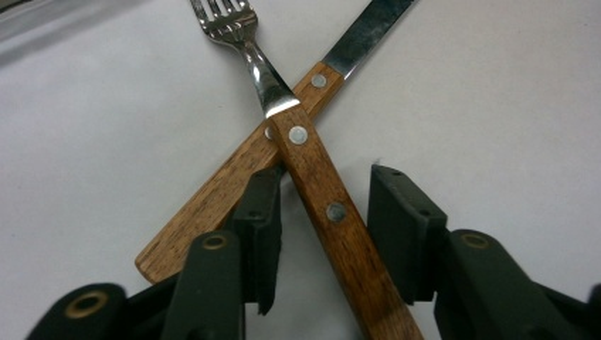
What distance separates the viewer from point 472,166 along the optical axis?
0.386ft

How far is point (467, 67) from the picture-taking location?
0.433ft

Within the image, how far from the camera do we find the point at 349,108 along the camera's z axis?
0.409ft

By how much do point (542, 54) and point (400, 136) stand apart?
0.078 metres

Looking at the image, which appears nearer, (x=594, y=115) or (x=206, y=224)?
(x=206, y=224)

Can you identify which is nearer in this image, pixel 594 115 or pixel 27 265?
pixel 27 265

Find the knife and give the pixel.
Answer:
[234,191]

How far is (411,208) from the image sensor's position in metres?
0.070

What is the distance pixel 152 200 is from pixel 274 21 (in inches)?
3.64

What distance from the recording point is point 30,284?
10.2cm

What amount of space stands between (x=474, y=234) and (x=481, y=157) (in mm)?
65

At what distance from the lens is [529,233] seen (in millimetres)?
110

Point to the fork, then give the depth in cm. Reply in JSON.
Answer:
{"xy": [312, 163], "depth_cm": 9.1}

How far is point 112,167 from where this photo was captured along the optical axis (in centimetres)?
11.6

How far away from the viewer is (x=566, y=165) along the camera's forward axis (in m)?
0.118

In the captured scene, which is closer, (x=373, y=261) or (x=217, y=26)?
(x=373, y=261)

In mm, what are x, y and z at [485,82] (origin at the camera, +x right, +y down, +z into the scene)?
(78, -37, 129)

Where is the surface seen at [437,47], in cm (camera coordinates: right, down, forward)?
(6.0, -5.4, 13.5)
